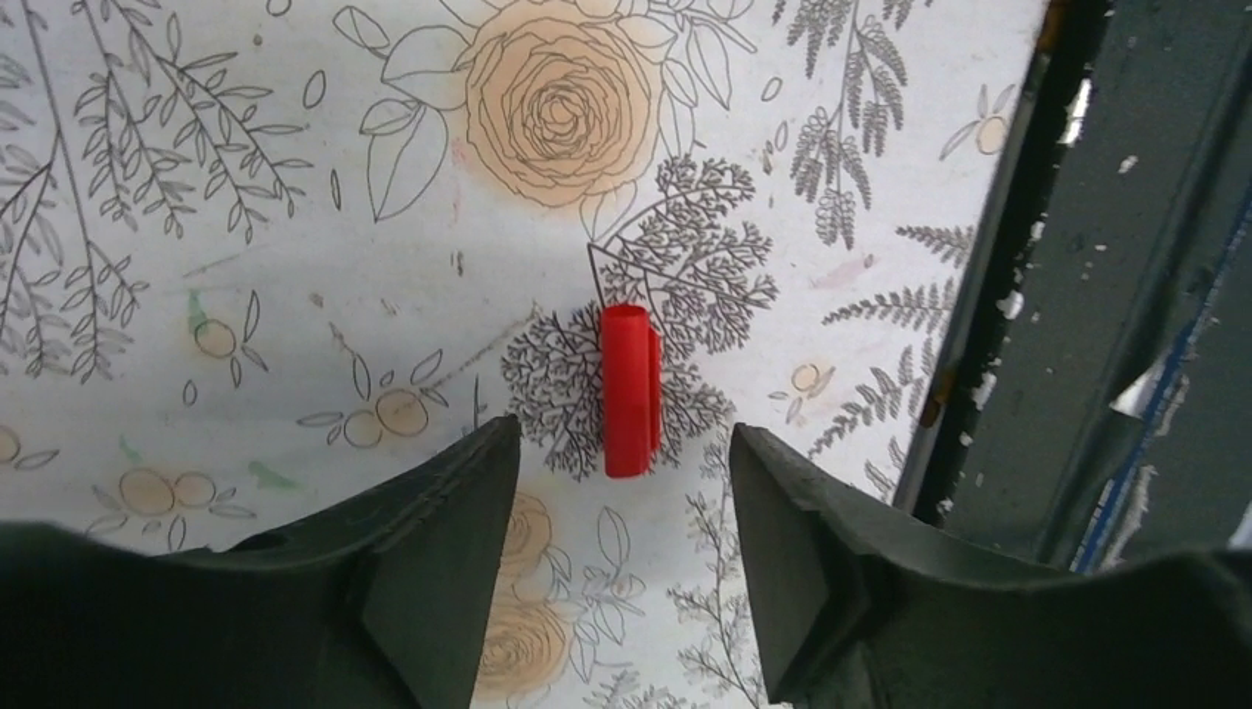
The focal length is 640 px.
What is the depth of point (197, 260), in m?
0.130
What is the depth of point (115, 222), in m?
0.124
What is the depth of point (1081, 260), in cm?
16.9
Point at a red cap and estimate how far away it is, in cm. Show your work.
Location: (628, 336)
Opposite edges: (602, 392), (660, 390)
Apparent size = sqrt((660 - 602)^2 + (392 - 390)^2) = 58 px
Physical size: about 1.4 cm
Distance = focal length * physical size / apparent size = 640 * 1.4 / 58 = 15.4 cm
